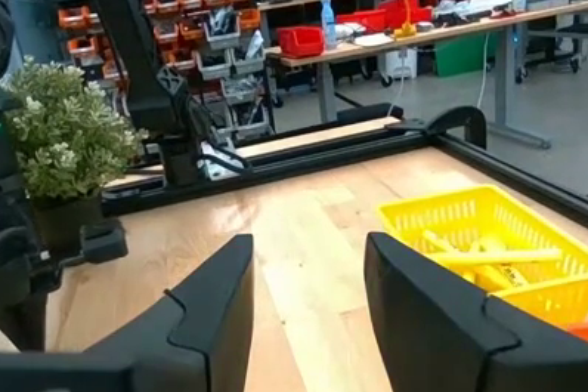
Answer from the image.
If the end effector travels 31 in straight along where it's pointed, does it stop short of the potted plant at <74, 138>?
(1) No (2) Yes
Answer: 1
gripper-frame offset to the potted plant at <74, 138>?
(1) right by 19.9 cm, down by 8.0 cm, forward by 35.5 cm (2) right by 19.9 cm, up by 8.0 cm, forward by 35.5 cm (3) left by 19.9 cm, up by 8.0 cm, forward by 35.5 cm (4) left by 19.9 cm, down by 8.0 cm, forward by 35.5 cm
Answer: 4
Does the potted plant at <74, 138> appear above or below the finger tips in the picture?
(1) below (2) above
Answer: 2
